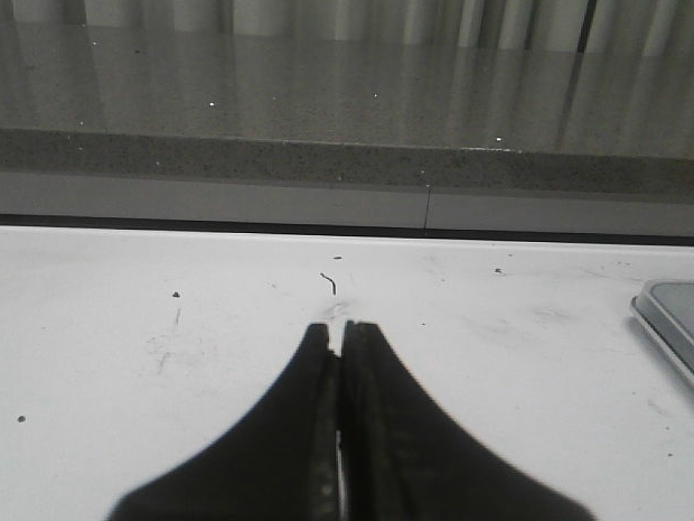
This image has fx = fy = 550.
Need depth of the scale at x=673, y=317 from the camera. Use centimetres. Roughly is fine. Its depth is about 39 centimetres.
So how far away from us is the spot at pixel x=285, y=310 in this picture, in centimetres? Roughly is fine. It's roughly 44 centimetres from the lens.
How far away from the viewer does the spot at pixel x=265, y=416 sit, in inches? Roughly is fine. Maybe 3 inches.
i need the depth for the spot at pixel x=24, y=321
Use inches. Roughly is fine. It's 16 inches away.
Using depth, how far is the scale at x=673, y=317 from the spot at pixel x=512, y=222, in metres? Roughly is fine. I'd say 0.19 metres.
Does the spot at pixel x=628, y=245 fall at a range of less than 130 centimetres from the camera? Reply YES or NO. YES.
